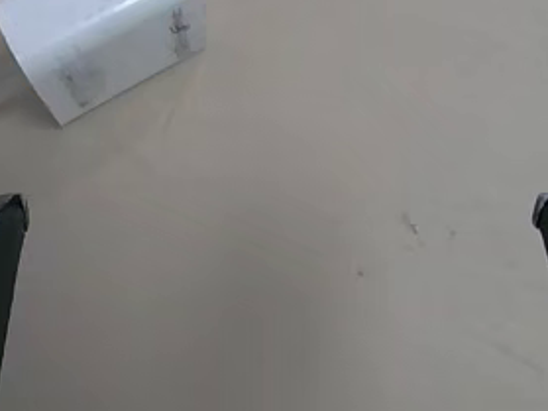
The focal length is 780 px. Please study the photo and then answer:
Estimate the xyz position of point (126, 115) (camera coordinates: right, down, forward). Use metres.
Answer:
(-0.036, -0.022, 0.185)

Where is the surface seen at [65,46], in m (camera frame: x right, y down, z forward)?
(-0.044, -0.033, 0.158)

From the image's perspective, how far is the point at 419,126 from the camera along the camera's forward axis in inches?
7.38

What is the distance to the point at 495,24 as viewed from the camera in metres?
0.196

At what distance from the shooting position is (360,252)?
0.177 m

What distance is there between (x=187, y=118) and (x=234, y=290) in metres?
0.043

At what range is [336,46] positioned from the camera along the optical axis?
0.193 m

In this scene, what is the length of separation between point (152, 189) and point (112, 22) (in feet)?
0.133

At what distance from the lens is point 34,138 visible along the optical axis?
0.183m

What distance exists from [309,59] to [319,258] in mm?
50

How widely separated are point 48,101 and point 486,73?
105mm

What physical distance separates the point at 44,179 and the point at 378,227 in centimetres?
7.8

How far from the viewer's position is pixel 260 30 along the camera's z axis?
19.3 cm

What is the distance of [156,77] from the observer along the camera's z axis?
18.8 centimetres

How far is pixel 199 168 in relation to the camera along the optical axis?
7.16 inches

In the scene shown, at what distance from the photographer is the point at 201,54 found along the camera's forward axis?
0.191m

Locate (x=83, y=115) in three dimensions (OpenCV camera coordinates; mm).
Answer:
(-46, -22, 184)
